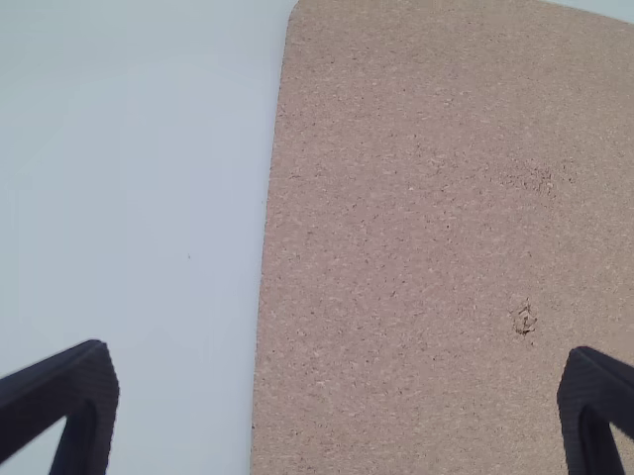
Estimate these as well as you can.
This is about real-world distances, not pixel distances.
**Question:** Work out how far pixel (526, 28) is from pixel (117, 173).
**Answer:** I get 0.237 m.

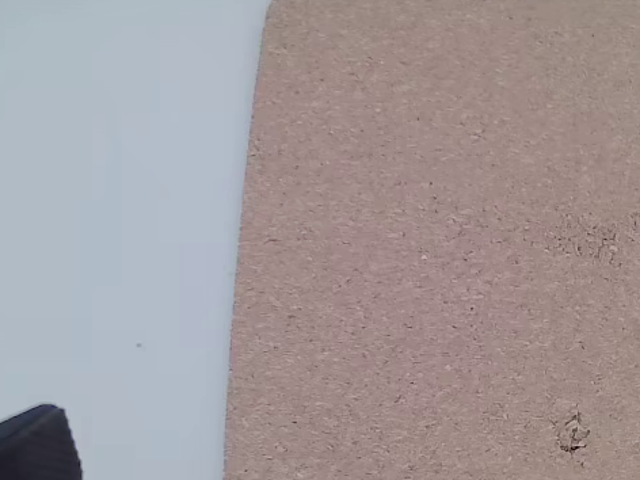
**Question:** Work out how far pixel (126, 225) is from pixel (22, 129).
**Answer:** I get 0.069 m.

